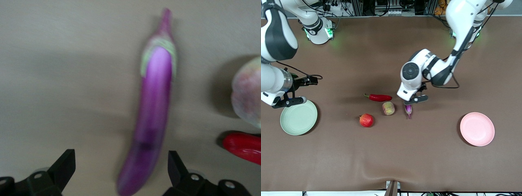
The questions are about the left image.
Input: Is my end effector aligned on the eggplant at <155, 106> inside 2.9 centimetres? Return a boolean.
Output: False
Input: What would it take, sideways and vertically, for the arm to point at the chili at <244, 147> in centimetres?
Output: 14.8 centimetres to the right / 0.1 centimetres up.
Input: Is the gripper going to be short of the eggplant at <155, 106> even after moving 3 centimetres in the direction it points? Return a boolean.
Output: False
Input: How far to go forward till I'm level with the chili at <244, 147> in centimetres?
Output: 2.9 centimetres.
